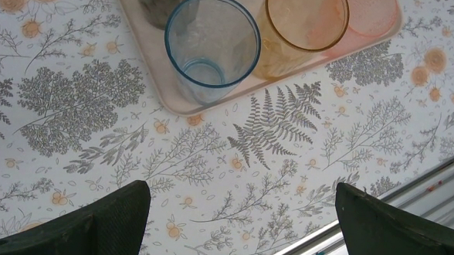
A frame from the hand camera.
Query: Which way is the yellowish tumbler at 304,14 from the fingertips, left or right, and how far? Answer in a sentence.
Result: That's 6.3 centimetres to the right.
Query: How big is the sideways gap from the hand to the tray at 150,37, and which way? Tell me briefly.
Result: Estimate: 11.8 centimetres to the left.
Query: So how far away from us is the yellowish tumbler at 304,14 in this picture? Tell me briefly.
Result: About 30.5 centimetres from the camera.
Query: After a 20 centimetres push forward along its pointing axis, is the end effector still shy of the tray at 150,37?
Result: Yes
